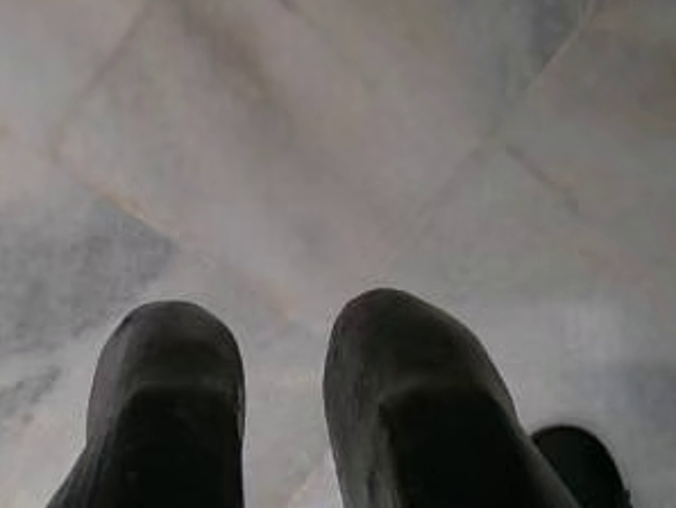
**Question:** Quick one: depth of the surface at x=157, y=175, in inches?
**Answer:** 26

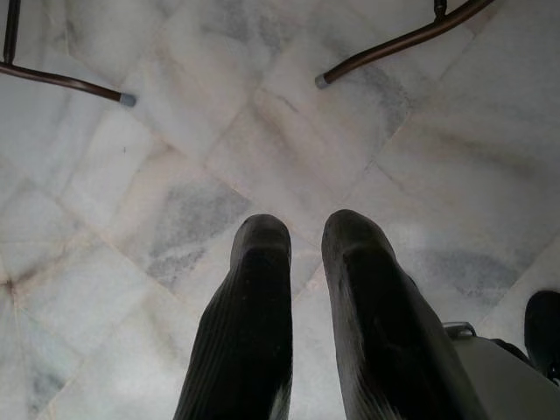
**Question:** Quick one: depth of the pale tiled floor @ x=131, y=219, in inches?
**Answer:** 28

